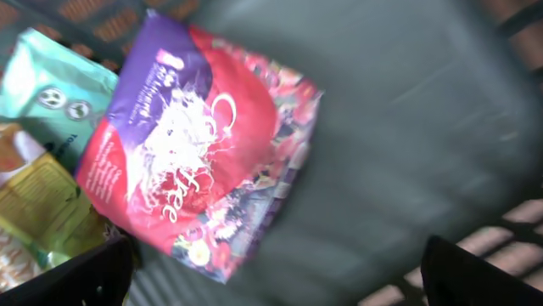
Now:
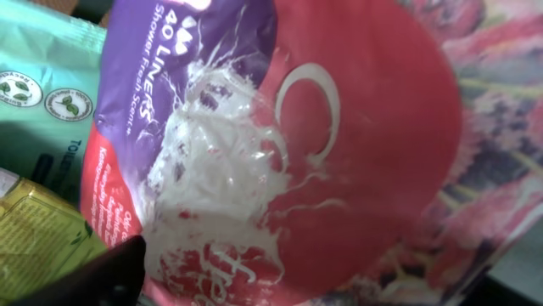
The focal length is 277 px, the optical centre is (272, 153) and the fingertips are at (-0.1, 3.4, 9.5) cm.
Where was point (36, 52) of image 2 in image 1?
[70, 77]
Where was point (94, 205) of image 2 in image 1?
[92, 170]
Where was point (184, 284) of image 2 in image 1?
[159, 199]
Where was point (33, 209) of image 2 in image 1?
[48, 172]
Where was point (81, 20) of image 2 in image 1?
[96, 63]
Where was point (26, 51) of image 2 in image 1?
[65, 76]
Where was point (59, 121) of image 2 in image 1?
[69, 120]
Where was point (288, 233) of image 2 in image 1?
[215, 161]
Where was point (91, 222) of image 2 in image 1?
[85, 183]
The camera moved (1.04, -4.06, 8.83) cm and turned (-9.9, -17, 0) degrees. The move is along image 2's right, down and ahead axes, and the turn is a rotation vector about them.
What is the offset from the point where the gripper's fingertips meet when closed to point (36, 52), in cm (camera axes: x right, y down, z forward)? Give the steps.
Match in image 1: (70, 77)
Lens distortion: small
Without the rotation = (70, 77) rotated by (9.9, 17, 0) degrees = (169, 38)
Shift in x = 169 - 36 = 133 px
Pixels from centre = 169 - 272 = -103 px
Depth = (focal length × move right - pixels from centre × move ahead) / shift = (277 × 1.04 - (-103) × 8.83) / 133 = (288.08 - (-909.49)) / 133 = 1197.57 / 133 = 9.0 cm
Right of the camera ≈ -7.8 cm
Down from the camera ≈ -3.4 cm
From the fingertips = (right, down, depth) - fingertips = (-7.8, -3.4, 9.0) - (-0.1, 3.4, 9.5) = (-7.7, -6.8, -0.5) cm
Is that point where the fingertips would close? no
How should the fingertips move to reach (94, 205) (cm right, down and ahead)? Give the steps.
Match in image 1: (92, 170)
Lens distortion: small
Without the rotation = (92, 170) rotated by (9.9, 17, 0) degrees = (192, 123)
Shift in x = 192 - 94 = 98 px
Pixels from centre = 192 - 272 = -80 px
Depth = (focal length × move right - pixels from centre × move ahead) / shift = (277 × 1.04 - (-80) × 8.83) / 98 = (288.08 - (-706.4)) / 98 = 994.48 / 98 = 10.1 cm
Right of the camera = (x - centre x) × depth / focal length = (94 - 272) × 10.1 / 277 = -6.5 cm
Down from the camera = (y - centre y) × depth / focal length = (205 - 153) × 10.1 / 277 = 1.9 cm
From the fingertips = (right, down, depth) - fingertips = (-6.5, 1.9, 10.1) - (-0.1, 3.4, 9.5) = (-6.4, -1.5, 0.6) cm
Is that point where the fingertips would close? no
